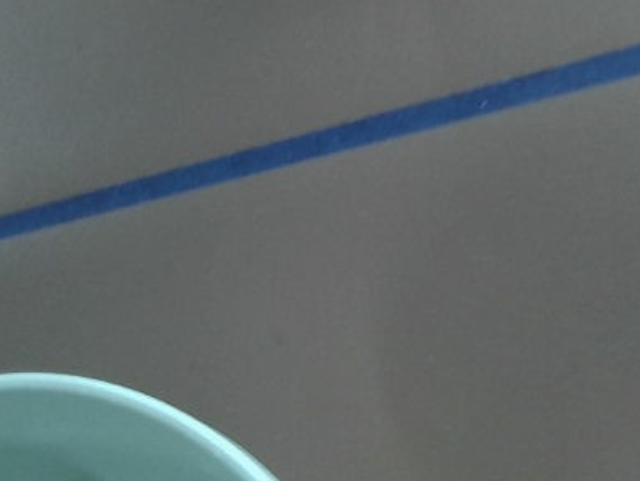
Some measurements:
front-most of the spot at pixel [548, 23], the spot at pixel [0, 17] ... the spot at pixel [548, 23]
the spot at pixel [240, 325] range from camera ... 11.0 in
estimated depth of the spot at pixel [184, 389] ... 11.1 in
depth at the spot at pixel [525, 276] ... 9.9 in
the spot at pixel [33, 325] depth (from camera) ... 12.1 in
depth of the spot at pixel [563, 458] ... 9.5 in
